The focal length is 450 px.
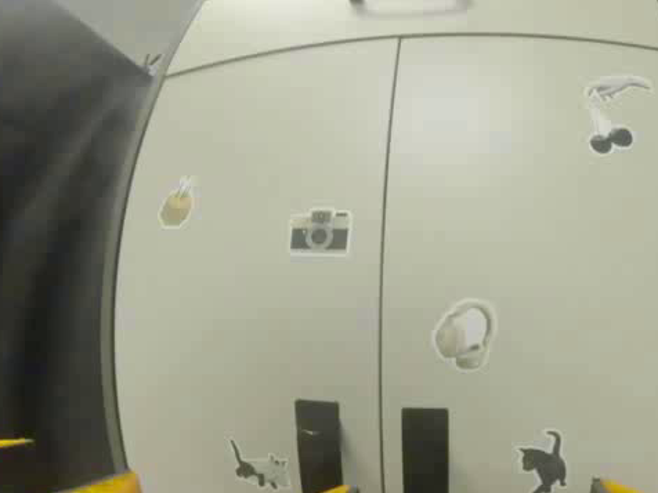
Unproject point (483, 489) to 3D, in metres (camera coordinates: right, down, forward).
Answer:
(0.096, 0.189, 0.248)

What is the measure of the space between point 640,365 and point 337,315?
216 millimetres

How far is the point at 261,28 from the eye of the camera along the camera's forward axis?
0.409m

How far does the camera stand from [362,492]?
277 millimetres

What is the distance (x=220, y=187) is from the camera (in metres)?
0.369

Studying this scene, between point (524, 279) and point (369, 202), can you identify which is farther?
point (369, 202)

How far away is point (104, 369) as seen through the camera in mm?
366

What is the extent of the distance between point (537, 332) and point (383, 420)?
0.416 feet

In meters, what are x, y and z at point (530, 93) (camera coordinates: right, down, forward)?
(0.147, -0.143, 0.306)

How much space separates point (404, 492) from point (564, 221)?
240 mm

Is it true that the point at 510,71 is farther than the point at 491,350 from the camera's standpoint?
Yes

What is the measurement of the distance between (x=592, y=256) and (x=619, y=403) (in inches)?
4.70

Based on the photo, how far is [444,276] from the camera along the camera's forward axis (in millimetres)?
292

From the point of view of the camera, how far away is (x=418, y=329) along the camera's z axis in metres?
0.289

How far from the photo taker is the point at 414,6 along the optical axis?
36.6 cm

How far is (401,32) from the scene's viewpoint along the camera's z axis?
36.0 cm

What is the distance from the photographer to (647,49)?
285 mm

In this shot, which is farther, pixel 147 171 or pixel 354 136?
pixel 147 171

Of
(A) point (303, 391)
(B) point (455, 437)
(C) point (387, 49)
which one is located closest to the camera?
(B) point (455, 437)

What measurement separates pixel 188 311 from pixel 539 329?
270mm

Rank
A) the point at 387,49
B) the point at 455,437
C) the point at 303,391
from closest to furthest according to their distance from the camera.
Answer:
the point at 455,437 < the point at 303,391 < the point at 387,49

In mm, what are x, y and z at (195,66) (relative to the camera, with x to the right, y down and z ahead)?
(-152, -211, 417)

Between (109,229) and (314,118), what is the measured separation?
224 mm
